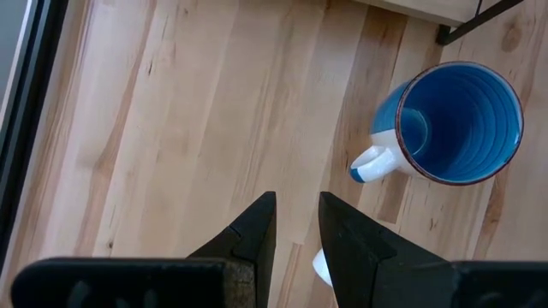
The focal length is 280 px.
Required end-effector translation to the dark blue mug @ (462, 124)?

0.150 meters right, 0.001 meters up and 0.135 meters forward, gripper frame.

